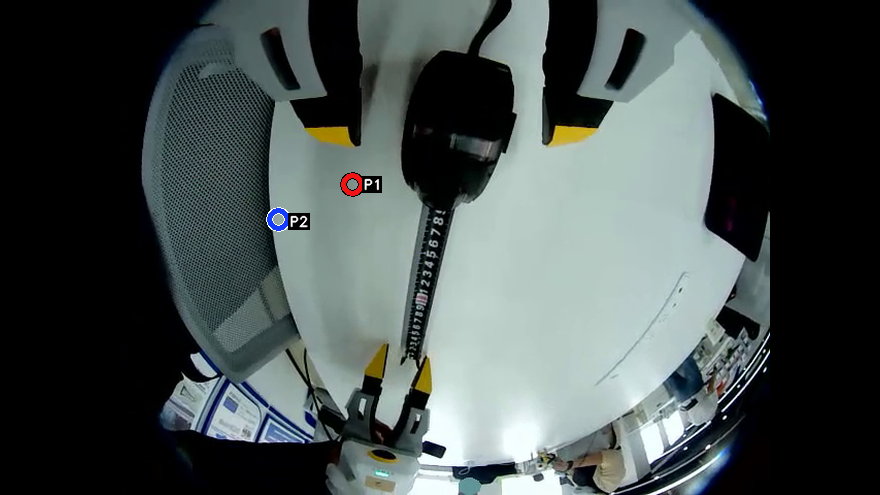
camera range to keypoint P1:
17.3 centimetres
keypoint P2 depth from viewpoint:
19.9 centimetres
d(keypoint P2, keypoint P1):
11.8 centimetres
